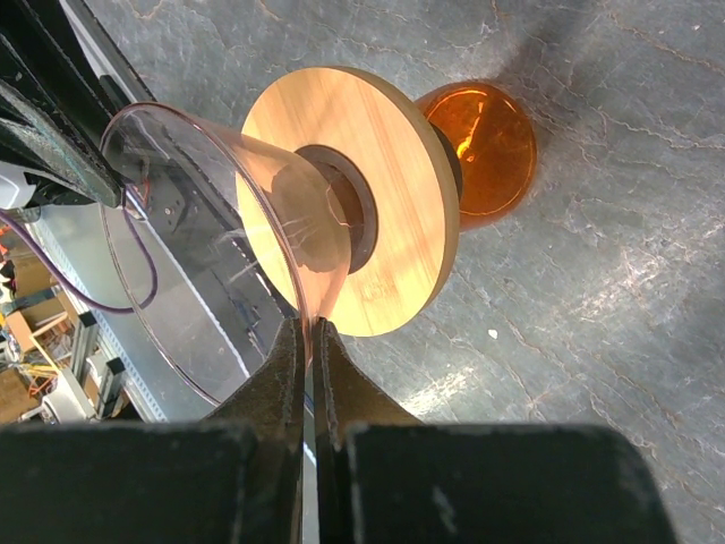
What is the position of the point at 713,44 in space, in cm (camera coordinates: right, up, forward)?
(15.4, 10.1, 23.0)

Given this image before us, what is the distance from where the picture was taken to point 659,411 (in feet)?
0.988

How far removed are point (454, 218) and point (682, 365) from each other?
190 mm

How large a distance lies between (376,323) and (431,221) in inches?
2.27

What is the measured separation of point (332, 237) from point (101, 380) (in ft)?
3.045

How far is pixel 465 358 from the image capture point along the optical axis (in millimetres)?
376

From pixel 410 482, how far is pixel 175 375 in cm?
77.4

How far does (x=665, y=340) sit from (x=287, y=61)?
1.054 ft

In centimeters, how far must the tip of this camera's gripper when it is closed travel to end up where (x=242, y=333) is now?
6.2

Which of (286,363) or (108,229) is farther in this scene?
(108,229)

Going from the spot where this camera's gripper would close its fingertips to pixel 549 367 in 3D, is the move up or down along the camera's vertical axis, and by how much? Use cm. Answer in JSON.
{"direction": "down", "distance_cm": 4.6}

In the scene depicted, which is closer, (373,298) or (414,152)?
(414,152)

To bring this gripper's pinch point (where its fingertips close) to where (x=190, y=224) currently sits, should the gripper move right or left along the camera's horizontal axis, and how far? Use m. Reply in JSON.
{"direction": "left", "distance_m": 0.053}

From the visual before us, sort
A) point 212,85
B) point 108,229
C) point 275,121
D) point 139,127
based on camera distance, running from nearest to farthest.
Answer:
point 139,127 → point 108,229 → point 275,121 → point 212,85

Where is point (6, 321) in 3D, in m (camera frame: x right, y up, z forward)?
(-2.352, -0.326, 2.999)

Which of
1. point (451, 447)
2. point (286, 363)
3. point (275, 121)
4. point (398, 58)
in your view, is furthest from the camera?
point (398, 58)

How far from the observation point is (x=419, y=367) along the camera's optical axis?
41.0 cm

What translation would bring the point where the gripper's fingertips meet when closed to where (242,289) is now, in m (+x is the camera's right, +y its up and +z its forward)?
(-0.034, 0.011, 0.053)

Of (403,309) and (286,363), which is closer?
(286,363)

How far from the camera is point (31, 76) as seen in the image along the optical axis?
0.143 meters

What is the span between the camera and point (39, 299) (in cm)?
303.0

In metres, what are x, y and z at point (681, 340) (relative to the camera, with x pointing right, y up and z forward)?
(0.173, -0.037, 0.281)

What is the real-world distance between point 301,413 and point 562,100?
254 millimetres

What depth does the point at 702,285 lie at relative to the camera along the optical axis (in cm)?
26.5

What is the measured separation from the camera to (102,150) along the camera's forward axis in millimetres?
166

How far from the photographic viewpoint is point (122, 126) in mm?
162

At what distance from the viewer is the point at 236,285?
0.657 feet
